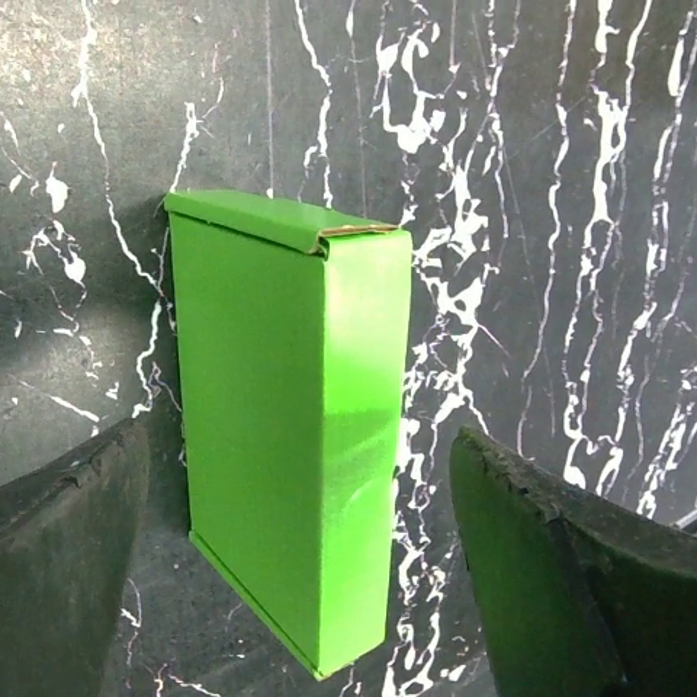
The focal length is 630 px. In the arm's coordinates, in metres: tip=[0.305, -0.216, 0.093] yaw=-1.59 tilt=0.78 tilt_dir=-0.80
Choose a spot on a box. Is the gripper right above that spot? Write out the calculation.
Box: pixel (289, 269)
Spot straight below the gripper: (263, 406)
Gap right in the picture ≈ 0.003 m
Gap up in the picture ≈ 0.036 m
Picture right, in the arm's axes = (cos(yaw), sin(yaw)) = (cos(-1.59), sin(-1.59)) = (-0.019, -1.000)
Picture up, in the arm's axes = (-sin(yaw), cos(yaw)) = (1.000, -0.019)
Move = gap right × picture right + gap up × picture up = 0.003 × (-0.019, -1.000) + 0.036 × (1.000, -0.019) = (0.036, -0.004) m
New position = tip + move = (0.305, -0.216) + (0.036, -0.004) = (0.341, -0.220) m
Distance to move = √(0.036² + (-0.004)²) = 0.036 m
Lined up (within 0.02 m)? 0.036 ≥ 0.02, so no
